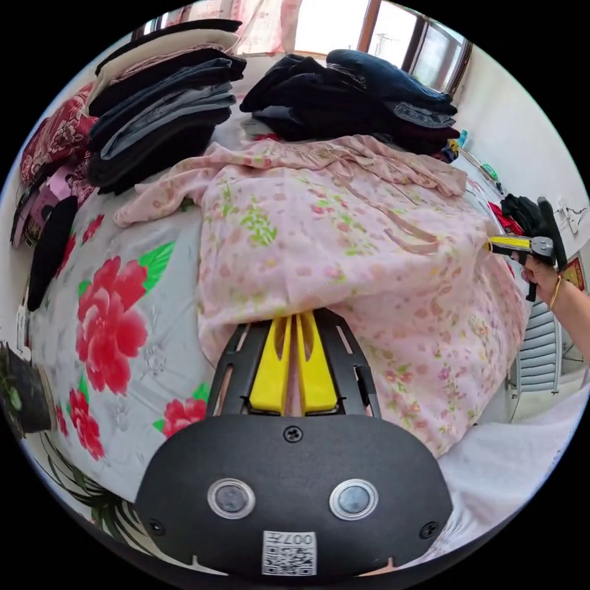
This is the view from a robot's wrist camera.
In this picture, how far from the camera is the spot at [203, 180] in m?
0.223 m
Determine whether the spot at [353, 394] is positioned farther from the camera than the spot at [167, 183]. Reply YES or NO.
NO
Which is farther away in this picture, the spot at [239, 401] or the spot at [394, 188]?
the spot at [394, 188]
Please report the distance between the lens and the spot at [150, 335]. I need it in m.
0.164 m
